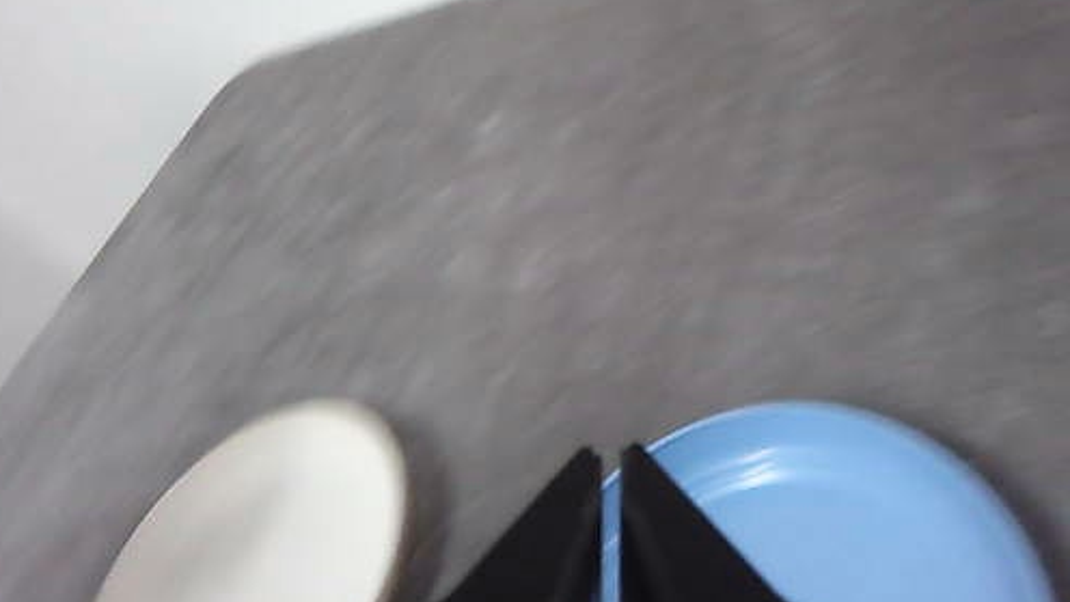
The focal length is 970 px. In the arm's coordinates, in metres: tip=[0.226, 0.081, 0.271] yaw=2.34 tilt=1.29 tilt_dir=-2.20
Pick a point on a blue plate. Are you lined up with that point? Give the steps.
Blue plate: pixel (870, 575)
Where the gripper would land, going straight down: below the image
Gap right in the image ~ -0.027 m
Gap up in the image ~ 0.123 m
Image right, in the arm's axes = (cos(yaw), sin(yaw)) = (cos(2.34), sin(2.34)) = (-0.696, 0.718)
Image up, in the arm's axes = (-sin(yaw), cos(yaw)) = (-0.718, -0.696)
Move = gap right * image right + gap up * image up = -0.027 * (-0.696, 0.718) + 0.123 * (-0.718, -0.696) = (-0.070, -0.105) m
Target = tip + move = (0.226, 0.081) + (-0.070, -0.105) = (0.156, -0.024) m
Distance to move = sqrt((-0.070)**2 + (-0.105)**2) = 0.126 m
Lined up (within 0.02 m)? 0.126 >= 0.02, so no
